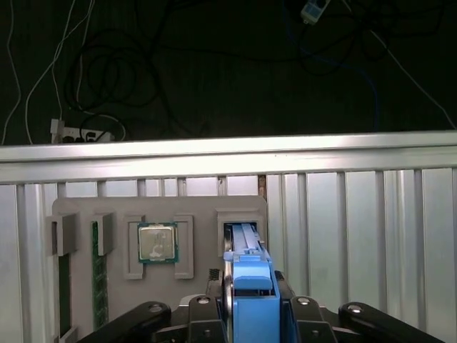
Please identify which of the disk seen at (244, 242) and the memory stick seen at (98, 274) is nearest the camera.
The disk is in front.

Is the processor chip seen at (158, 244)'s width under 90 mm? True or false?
true

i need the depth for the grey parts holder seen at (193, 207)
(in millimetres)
Around 274 mm.

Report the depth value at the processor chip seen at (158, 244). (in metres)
Maybe 0.261 m.

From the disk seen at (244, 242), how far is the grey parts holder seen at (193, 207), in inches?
It's about 4.0 in.

